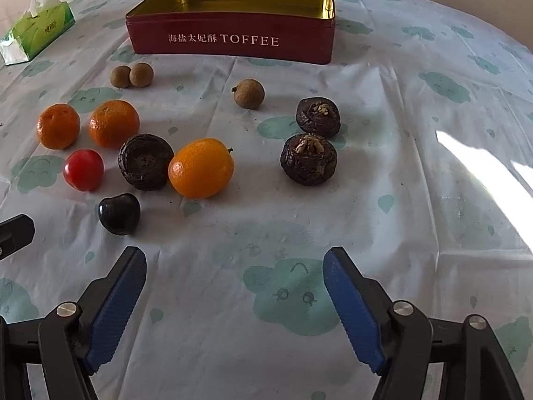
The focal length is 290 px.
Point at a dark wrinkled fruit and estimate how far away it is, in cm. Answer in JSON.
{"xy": [310, 156], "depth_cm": 17.4}
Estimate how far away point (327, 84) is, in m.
0.249
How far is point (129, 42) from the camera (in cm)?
33.7
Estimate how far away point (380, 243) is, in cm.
15.4
